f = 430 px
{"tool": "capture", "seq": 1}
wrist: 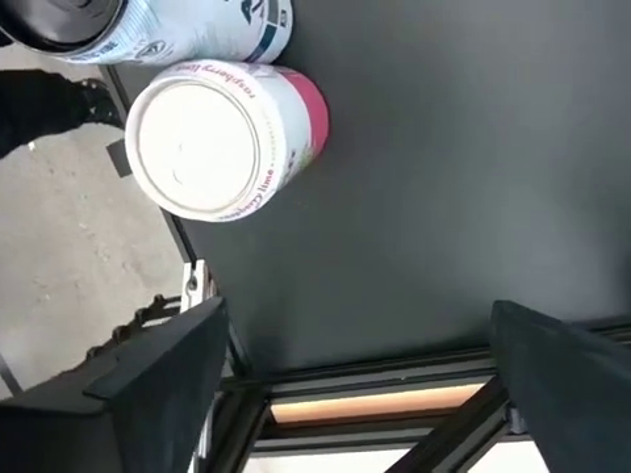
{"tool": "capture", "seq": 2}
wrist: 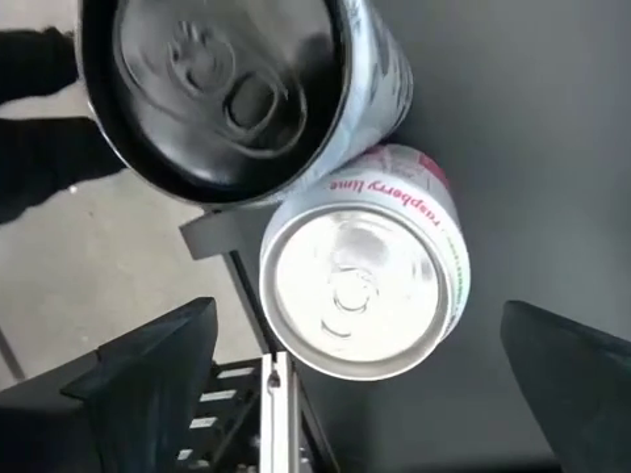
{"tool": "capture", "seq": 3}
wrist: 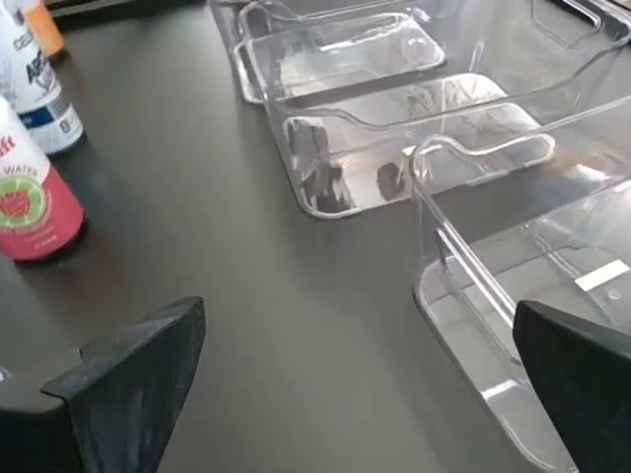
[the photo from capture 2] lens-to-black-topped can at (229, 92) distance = 7.9 cm.
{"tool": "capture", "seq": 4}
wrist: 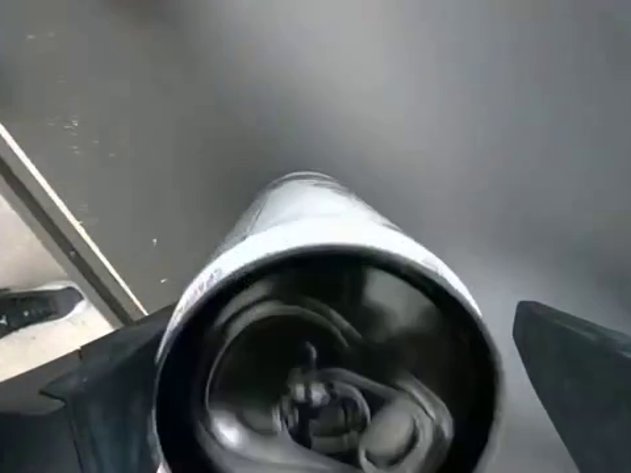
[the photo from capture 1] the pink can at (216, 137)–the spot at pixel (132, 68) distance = 18.7 cm.
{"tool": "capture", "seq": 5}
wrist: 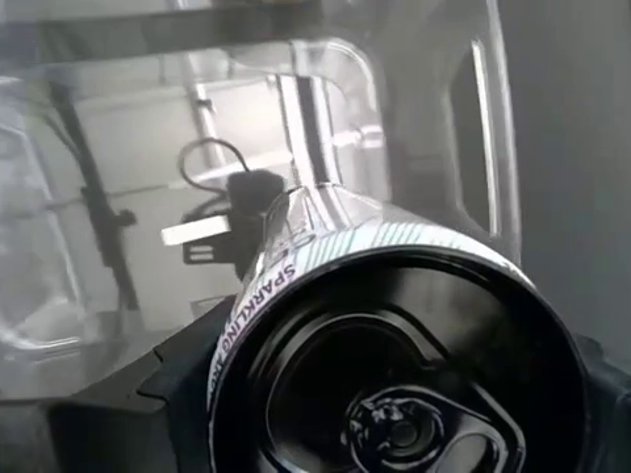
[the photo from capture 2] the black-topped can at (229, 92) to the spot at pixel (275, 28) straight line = 1.4 cm.
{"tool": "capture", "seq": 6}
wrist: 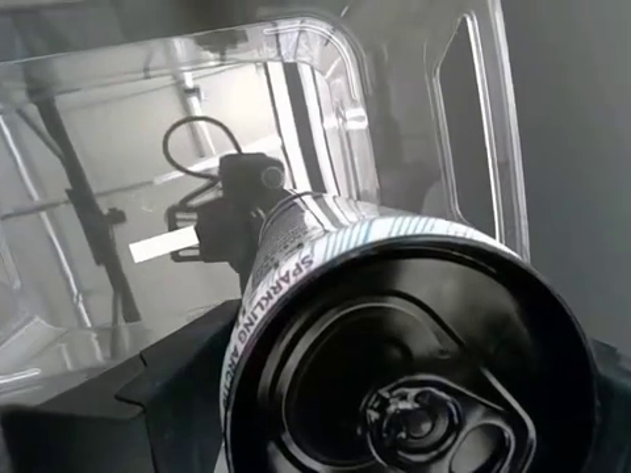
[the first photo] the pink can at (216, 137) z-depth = 16.3 cm.
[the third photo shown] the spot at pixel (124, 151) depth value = 41.1 cm.
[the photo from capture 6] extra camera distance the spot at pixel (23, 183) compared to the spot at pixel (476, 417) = 14.2 cm.
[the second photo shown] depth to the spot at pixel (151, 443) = 7.4 cm.
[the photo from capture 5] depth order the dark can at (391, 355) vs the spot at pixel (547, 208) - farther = The spot at pixel (547, 208).
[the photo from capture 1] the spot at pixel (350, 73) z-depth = 27.4 cm.
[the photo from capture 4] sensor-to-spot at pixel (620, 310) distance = 24.5 cm.
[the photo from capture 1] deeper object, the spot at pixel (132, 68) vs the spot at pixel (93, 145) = The spot at pixel (93, 145).
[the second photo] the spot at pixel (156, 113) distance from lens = 8.5 cm.
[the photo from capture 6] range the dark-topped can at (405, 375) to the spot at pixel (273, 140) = 17.6 cm.
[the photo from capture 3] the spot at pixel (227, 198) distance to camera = 35.9 cm.
